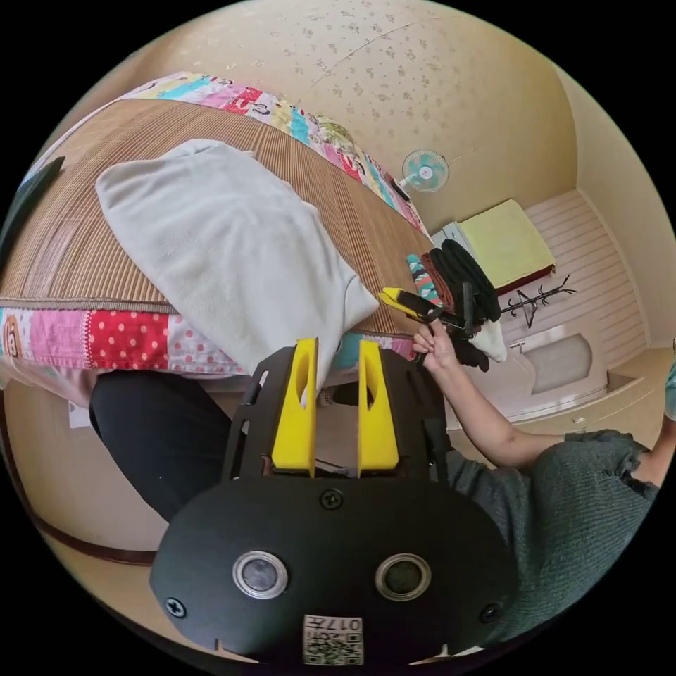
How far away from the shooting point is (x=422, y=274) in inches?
31.89

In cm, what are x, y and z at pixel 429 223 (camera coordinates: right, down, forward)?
(114.4, -156.4, 216.9)

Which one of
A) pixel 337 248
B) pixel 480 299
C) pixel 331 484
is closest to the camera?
pixel 331 484

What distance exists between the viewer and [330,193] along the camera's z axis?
0.586 meters

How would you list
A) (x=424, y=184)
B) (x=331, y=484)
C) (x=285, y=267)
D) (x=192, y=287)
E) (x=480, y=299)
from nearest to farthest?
(x=331, y=484) < (x=192, y=287) < (x=285, y=267) < (x=480, y=299) < (x=424, y=184)

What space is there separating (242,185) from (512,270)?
272.6 cm

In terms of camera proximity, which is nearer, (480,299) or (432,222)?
(480,299)

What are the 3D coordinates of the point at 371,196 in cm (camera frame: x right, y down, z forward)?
(15.9, -78.6, 88.2)

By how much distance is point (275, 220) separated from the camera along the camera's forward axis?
28.3 centimetres

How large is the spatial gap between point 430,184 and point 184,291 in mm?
1933

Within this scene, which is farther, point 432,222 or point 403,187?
point 432,222

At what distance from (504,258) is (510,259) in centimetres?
8.3

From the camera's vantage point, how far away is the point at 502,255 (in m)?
1.807

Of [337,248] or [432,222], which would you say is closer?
[337,248]

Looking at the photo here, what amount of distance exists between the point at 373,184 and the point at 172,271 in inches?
51.38

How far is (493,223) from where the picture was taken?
1.840 m

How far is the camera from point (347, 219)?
1.955ft

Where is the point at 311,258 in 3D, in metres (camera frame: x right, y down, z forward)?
(-0.052, -0.145, 0.321)

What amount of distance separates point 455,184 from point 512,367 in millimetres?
2338

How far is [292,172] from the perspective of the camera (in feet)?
1.557

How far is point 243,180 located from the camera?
262 millimetres

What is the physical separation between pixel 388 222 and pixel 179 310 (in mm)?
1000

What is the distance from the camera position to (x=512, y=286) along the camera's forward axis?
1.861m
